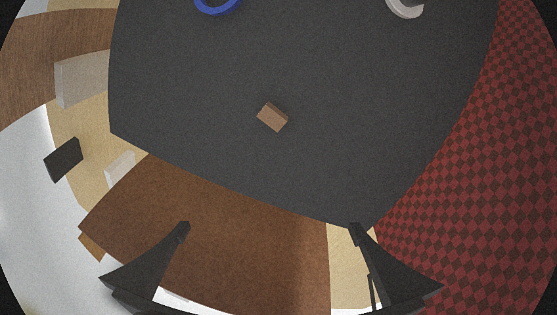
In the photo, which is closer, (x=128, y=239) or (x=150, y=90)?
(x=150, y=90)

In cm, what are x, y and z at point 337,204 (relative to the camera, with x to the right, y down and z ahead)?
(17.0, 13.4, 50.1)

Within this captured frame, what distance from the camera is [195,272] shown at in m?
0.484

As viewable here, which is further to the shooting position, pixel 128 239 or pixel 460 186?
pixel 128 239

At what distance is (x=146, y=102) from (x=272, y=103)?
348 millimetres

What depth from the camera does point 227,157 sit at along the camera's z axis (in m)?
0.457

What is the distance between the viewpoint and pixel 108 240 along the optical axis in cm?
40.1

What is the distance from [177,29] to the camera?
299 mm

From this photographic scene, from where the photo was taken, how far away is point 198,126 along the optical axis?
0.420m

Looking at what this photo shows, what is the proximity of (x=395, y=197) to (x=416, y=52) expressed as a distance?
0.400m

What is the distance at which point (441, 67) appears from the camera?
27.1 centimetres

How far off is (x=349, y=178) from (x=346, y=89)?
225 millimetres

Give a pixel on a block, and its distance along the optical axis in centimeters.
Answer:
(272, 117), 35.9 centimeters

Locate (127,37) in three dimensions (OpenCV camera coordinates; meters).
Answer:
(-0.398, -0.319, 0.299)

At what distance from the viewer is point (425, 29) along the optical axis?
238 mm

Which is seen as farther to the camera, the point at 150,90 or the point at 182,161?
the point at 182,161

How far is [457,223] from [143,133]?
0.899 m

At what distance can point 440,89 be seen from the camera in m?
0.298
